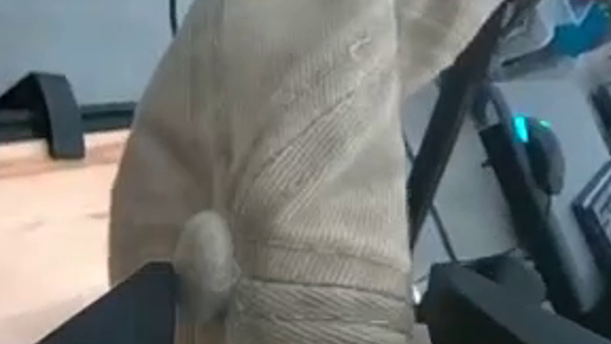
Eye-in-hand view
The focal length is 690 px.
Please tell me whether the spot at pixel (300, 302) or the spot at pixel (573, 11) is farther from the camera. spot at pixel (573, 11)
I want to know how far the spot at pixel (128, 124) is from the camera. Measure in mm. 493
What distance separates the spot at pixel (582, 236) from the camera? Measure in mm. 1089
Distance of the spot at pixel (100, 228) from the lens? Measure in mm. 438
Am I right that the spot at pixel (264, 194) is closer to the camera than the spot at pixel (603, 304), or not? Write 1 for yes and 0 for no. 1
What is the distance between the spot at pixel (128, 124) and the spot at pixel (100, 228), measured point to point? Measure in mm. 90
